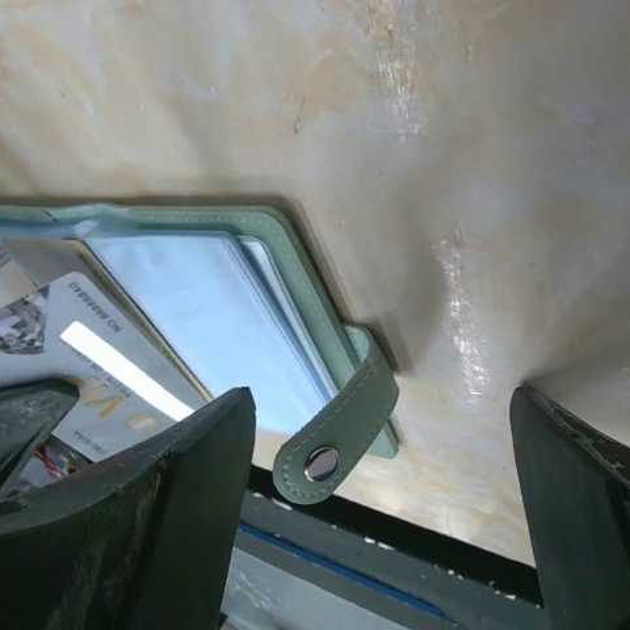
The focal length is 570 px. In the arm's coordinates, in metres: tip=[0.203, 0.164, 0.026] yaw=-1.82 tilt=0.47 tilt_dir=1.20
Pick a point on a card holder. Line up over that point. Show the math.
Card holder: at (248, 235)
Spot straight below the gripper: (410, 354)
Offset right in the image: about -0.044 m
Offset up in the image: about 0.031 m
Image right, in the arm's axes = (cos(yaw), sin(yaw)) = (cos(-1.82), sin(-1.82)) = (-0.247, -0.969)
Image up, in the arm's axes = (-sin(yaw), cos(yaw)) = (0.969, -0.247)
Move = offset right * image right + offset up * image up = -0.044 * (-0.247, -0.969) + 0.031 * (0.969, -0.247) = (0.041, 0.035) m
Goal = tip + move = (0.203, 0.164) + (0.041, 0.035) = (0.244, 0.199) m
Distance to move = sqrt(0.041^2 + 0.035^2) = 0.054 m
Already lined up (within 0.02 m)? 0.054 >= 0.02, so no
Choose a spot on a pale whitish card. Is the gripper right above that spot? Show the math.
Pale whitish card: at (5, 351)
Spot straight below the gripper: (410, 354)
Offset right in the image: about -0.128 m
Offset up in the image: about -0.021 m
Image right, in the arm's axes = (cos(yaw), sin(yaw)) = (cos(-1.82), sin(-1.82)) = (-0.247, -0.969)
Image up, in the arm's axes = (-sin(yaw), cos(yaw)) = (0.969, -0.247)
Move = offset right * image right + offset up * image up = -0.128 * (-0.247, -0.969) + (-0.021) * (0.969, -0.247) = (0.011, 0.129) m
Goal = tip + move = (0.203, 0.164) + (0.011, 0.129) = (0.214, 0.293) m
Distance to move = sqrt(0.011^2 + 0.129^2) = 0.129 m
Lined up (within 0.02 m)? 0.129 >= 0.02, so no
